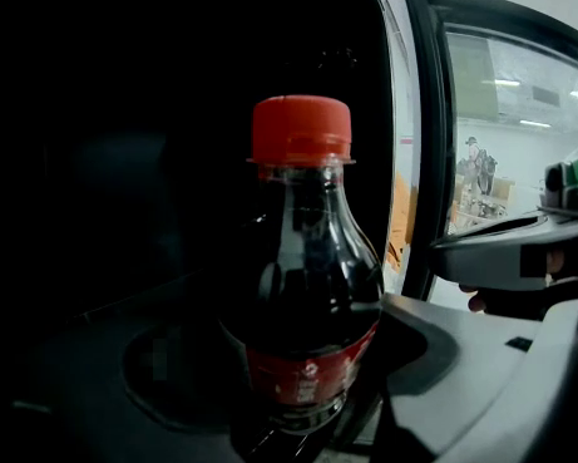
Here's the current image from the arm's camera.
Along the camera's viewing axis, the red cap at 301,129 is 7 centimeters out.
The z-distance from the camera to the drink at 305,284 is 8 centimeters.
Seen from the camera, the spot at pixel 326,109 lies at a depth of 7 centimeters.
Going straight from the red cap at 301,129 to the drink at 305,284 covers 7 centimeters.
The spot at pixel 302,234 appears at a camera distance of 9 centimeters.
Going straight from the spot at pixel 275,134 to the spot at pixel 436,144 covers 17 centimeters.
